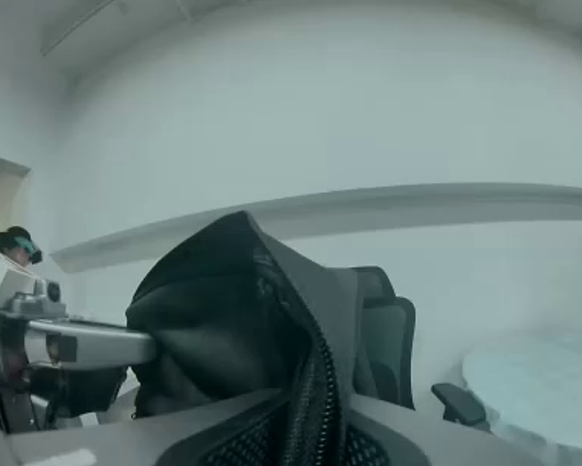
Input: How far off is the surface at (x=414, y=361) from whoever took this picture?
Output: 87.5 cm.
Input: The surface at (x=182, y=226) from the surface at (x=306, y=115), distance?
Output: 80.0 cm.
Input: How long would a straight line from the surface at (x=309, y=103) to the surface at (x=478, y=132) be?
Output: 81.6 cm.
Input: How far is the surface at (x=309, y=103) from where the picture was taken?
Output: 104.4 cm.
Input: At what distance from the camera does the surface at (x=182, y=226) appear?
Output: 114.4 cm.
